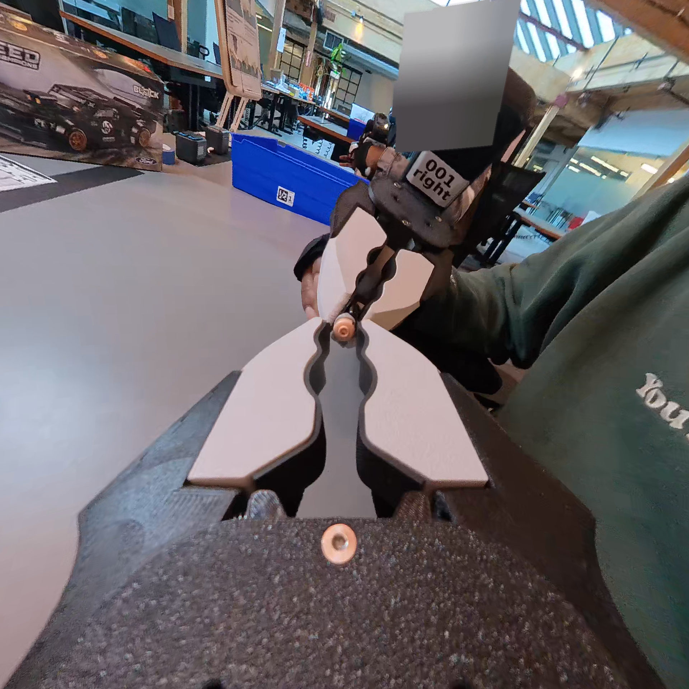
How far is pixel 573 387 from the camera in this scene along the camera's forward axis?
0.234 m

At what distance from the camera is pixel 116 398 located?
20.5 cm

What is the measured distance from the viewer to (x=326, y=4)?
499.5 centimetres

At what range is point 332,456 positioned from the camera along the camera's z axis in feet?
0.746

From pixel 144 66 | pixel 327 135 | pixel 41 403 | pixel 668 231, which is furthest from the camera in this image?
pixel 327 135

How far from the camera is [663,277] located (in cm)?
21.4

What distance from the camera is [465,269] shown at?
122.80 inches

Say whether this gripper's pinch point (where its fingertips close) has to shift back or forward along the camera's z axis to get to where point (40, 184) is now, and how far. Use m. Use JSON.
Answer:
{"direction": "forward", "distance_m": 0.233}

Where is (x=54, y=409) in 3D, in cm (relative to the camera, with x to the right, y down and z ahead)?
(-18.6, 4.2, 18.6)

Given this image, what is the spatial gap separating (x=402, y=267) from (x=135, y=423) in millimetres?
206

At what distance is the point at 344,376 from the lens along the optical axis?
30.1 centimetres

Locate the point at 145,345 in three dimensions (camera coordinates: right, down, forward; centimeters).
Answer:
(-17.0, 0.1, 24.7)

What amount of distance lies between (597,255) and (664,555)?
0.233m

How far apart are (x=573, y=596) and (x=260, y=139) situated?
2.897ft

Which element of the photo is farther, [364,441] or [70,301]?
[70,301]

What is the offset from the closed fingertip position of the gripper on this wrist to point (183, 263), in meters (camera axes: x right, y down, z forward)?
(-0.196, -0.090, 0.211)

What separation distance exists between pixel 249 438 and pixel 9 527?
168mm

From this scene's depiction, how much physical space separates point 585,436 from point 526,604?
0.739 feet

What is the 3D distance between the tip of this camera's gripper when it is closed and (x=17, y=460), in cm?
19.5

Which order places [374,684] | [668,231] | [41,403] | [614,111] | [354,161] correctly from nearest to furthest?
[374,684], [41,403], [668,231], [354,161], [614,111]

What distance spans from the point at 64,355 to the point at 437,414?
27.1cm

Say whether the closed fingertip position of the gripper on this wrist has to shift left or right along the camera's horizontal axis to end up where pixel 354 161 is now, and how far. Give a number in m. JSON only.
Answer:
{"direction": "right", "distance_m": 0.041}

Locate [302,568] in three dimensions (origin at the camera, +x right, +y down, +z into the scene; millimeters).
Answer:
(-7, 35, 46)

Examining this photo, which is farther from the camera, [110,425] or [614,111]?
[614,111]

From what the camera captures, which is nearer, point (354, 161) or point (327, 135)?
point (354, 161)

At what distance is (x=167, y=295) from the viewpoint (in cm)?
30.3

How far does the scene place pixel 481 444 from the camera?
0.071 metres
